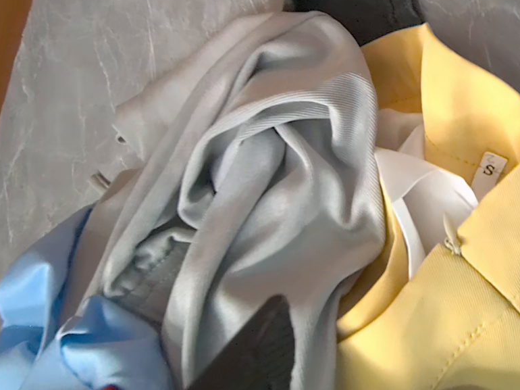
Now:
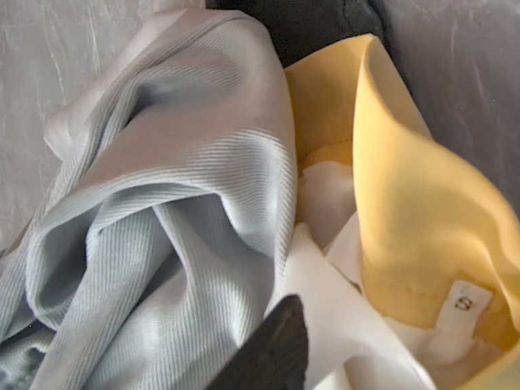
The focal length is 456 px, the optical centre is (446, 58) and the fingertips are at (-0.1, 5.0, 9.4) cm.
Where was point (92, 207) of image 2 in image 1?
[239, 123]
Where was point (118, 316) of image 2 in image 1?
[254, 197]
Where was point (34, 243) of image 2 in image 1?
[198, 147]
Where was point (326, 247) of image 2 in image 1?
[397, 148]
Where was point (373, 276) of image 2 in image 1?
[435, 150]
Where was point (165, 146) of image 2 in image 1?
[290, 85]
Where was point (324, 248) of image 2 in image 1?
[396, 149]
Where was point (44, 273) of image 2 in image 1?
[195, 173]
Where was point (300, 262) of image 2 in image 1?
[381, 155]
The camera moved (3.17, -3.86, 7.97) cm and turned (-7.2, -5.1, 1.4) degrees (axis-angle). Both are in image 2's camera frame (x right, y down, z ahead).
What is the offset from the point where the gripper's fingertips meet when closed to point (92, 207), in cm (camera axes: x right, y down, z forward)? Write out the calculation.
In image 1: (239, 123)
Lens distortion: small
Corrected for the turn = (239, 123) rotated by (7.2, 5.1, -1.4) degrees = (289, 68)
Disparity in x = 289 - 92 = 197 px
Pixels from centre = 289 - 446 = -157 px
Depth = (focal length * move right - pixels from centre * move ahead) / disparity = (456 * 3.17 - (-157) * 7.97) / 197 = (1445.52 - (-1251.29)) / 197 = 2696.81 / 197 = 13.7 cm
Right of the camera: about -10.6 cm
Down from the camera: about 4.2 cm
From the fingertips = (right, down, depth) - fingertips = (-10.6, 4.2, 13.7) - (-0.1, 5.0, 9.4) = (-10.5, -0.8, 4.3) cm
Between the fingers? no
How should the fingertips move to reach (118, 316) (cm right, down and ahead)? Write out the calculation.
In image 1: (254, 197)
Lens distortion: small
Corrected for the turn = (254, 197) rotated by (7.2, 5.1, -1.4) degrees = (308, 137)
Disparity in x = 308 - 118 = 190 px
Pixels from centre = 308 - 446 = -138 px
Depth = (focal length * move right - pixels from centre * move ahead) / disparity = (456 * 3.17 - (-138) * 7.97) / 190 = (1445.52 - (-1099.86)) / 190 = 2545.38 / 190 = 13.4 cm
Right of the camera: about -9.6 cm
Down from the camera: about 7.1 cm
From the fingertips = (right, down, depth) - fingertips = (-9.6, 7.1, 13.4) - (-0.1, 5.0, 9.4) = (-9.5, 2.1, 4.0) cm
Between the fingers? no
